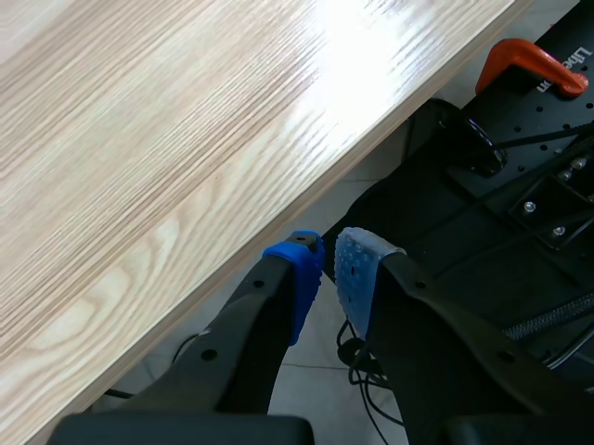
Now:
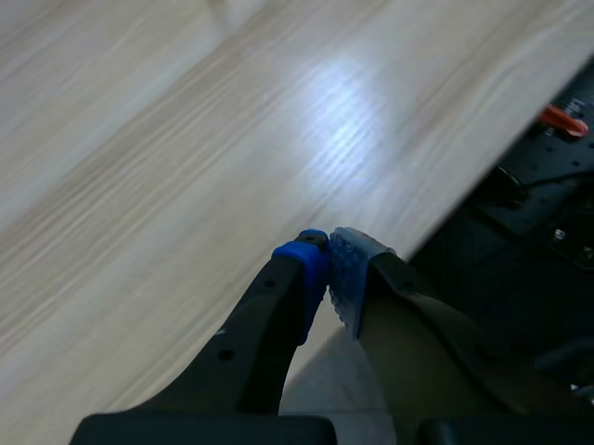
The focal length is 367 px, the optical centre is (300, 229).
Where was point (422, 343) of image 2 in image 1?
on the gripper
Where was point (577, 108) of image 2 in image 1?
[582, 60]
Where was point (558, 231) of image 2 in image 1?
[528, 203]
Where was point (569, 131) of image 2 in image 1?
[565, 86]
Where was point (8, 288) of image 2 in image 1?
out of view
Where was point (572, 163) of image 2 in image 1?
[562, 125]
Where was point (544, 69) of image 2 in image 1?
out of view
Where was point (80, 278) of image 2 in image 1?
out of view
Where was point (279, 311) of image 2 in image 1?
on the gripper
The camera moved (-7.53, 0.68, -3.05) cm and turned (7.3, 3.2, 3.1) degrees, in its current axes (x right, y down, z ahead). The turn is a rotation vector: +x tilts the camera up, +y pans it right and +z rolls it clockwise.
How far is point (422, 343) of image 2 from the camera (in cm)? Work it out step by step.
Match in image 1: it moves with the camera, so can't triangulate
Depth ≈ 7.5 cm
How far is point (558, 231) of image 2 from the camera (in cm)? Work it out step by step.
Match in image 1: (528, 203)
Lens distortion: small
Without the rotation = (528, 203) rotated by (-7.3, -3.2, -3.1) degrees = (499, 239)
Disparity in x = 499 − 558 = -59 px
Pixels from centre = 499 − 300 = 199 px
Depth = (focal length × move right − pixels from centre × move ahead) ÷ disparity = (367 × (-7.53) − 199 × (-3.05)) ÷ (-59) = (-2763.51 − (-606.95)) ÷ (-59) = -2156.56 ÷ (-59) = 36.6 cm
